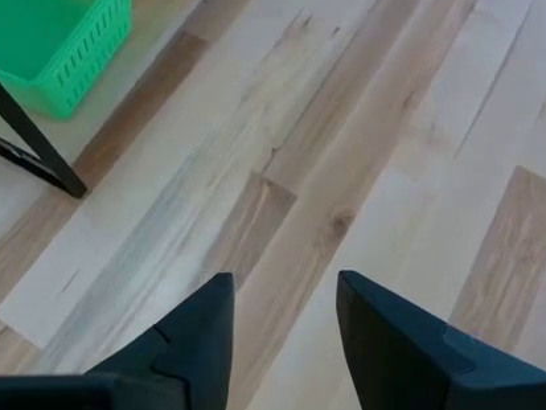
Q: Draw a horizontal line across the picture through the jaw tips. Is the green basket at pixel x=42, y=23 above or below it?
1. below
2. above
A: 2
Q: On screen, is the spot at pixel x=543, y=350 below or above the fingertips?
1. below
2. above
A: 1
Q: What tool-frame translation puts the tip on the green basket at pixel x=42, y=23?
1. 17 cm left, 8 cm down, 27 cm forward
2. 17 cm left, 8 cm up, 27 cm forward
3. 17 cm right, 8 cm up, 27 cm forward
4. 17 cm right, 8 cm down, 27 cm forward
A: 2
